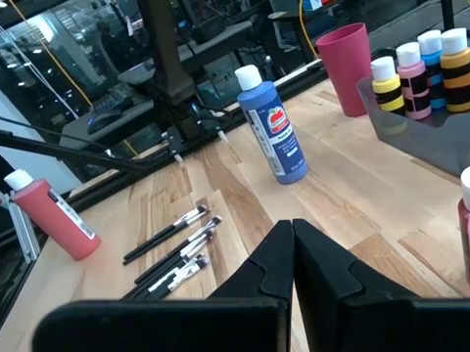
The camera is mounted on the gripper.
Q1. If the grey tray located at [456, 141] swapped spots with whatever lies at the centre of the frame, would the centre item head right or left?
A1. right

Q2. Viewed in portrait after a clockwise quarter-turn, does the red cup lie toward the bottom or top?
A2. bottom

